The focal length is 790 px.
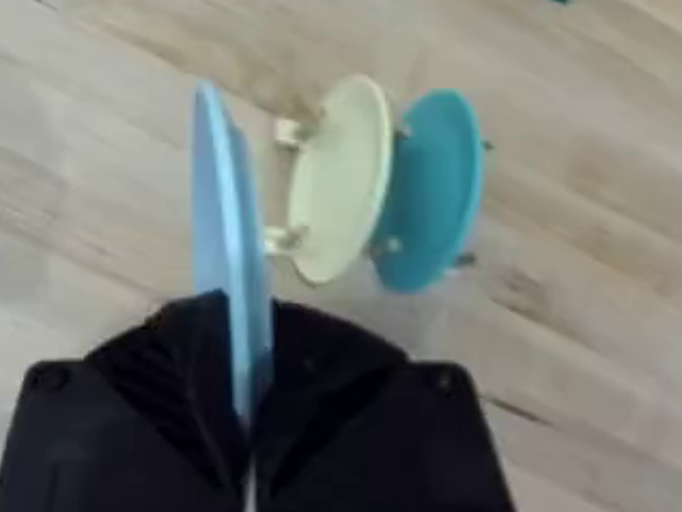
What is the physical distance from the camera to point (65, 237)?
1.481 ft

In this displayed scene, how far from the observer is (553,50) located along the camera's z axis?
0.547m

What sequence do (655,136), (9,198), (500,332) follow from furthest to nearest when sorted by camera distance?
(655,136)
(500,332)
(9,198)

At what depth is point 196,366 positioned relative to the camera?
15.0cm

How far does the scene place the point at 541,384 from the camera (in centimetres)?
53.1

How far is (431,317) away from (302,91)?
0.542 feet

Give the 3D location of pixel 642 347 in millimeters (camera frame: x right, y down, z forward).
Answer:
(197, 61, 553)

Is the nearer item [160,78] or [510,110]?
[160,78]

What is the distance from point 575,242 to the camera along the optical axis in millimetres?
543

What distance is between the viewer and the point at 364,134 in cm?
40.5

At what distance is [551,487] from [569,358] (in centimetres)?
8.4

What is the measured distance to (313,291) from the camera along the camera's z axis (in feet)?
1.612

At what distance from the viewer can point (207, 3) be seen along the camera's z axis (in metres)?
0.484

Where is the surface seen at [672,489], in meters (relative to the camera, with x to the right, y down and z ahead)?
(0.217, 0.155, 0.553)

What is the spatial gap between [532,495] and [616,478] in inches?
2.37

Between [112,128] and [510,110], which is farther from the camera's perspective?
[510,110]

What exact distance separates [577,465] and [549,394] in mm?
50

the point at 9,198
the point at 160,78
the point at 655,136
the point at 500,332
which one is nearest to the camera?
the point at 9,198

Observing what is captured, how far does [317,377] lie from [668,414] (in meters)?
0.466

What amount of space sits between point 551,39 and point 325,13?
15.5 centimetres

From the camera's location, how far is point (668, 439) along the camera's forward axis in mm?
554

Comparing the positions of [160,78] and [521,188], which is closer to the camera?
[160,78]

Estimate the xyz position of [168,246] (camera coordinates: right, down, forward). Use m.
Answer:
(-0.104, -0.006, 0.468)
